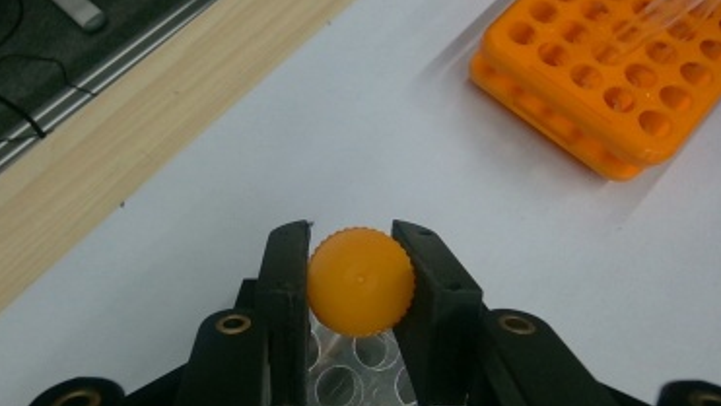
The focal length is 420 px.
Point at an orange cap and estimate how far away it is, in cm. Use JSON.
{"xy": [360, 270], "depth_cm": 8.2}
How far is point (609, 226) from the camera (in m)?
0.26
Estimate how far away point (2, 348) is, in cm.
24.6
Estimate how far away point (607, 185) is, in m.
0.27
